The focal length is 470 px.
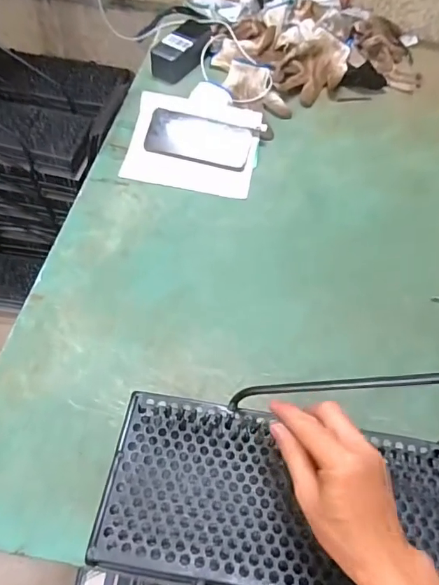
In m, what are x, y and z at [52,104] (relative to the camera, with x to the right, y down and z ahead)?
(-0.401, -0.451, 1.126)

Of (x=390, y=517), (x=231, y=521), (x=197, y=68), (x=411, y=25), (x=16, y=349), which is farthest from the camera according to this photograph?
(x=411, y=25)

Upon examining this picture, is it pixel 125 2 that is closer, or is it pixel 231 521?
pixel 231 521

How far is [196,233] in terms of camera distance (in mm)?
663

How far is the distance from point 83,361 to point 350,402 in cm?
30.7

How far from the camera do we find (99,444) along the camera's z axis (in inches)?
18.85

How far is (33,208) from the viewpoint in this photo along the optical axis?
1179mm

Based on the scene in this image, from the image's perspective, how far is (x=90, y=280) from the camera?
601 mm

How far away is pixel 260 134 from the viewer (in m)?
0.783

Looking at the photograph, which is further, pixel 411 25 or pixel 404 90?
pixel 411 25

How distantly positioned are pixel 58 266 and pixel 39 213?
651 millimetres

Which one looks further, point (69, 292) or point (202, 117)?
point (202, 117)

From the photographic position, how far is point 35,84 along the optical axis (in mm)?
1131

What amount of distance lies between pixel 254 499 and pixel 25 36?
4.183 ft

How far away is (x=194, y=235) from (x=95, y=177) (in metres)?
0.186

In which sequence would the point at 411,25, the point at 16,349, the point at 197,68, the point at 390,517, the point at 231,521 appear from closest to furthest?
the point at 390,517 < the point at 231,521 < the point at 16,349 < the point at 197,68 < the point at 411,25

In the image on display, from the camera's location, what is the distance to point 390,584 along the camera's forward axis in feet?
1.011

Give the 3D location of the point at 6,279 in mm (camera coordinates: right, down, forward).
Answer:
(-574, -35, 1265)

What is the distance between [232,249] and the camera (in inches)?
25.52

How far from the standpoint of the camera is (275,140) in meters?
0.795

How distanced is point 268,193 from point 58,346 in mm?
384

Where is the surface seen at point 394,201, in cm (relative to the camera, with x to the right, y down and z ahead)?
(26.9, -14.1, 72.4)

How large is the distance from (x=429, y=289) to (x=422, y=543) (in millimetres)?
345
